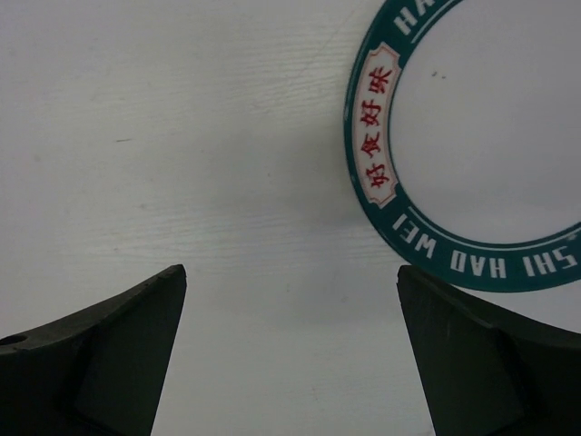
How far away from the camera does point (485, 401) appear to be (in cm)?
8.3

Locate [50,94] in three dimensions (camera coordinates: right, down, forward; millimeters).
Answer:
(-152, -78, 219)

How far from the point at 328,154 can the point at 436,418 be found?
0.15 meters

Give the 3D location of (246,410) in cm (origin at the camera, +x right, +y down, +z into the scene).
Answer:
(-3.8, 15.0, 28.0)

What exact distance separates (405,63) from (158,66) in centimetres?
14.4

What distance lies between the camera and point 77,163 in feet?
0.76

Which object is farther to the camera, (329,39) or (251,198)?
(251,198)

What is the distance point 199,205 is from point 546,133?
215 millimetres

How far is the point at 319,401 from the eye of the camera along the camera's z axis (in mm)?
273

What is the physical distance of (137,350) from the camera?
0.10 m

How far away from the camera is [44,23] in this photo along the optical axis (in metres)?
0.21

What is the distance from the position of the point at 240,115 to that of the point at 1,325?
24.6 centimetres

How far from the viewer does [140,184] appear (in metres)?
0.23

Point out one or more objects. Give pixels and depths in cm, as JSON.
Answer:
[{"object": "plate", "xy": [472, 136], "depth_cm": 20.9}]

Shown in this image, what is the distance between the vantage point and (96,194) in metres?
0.24

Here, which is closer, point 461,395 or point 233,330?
point 461,395

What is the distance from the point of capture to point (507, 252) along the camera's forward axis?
221mm

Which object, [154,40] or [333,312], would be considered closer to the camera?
[154,40]
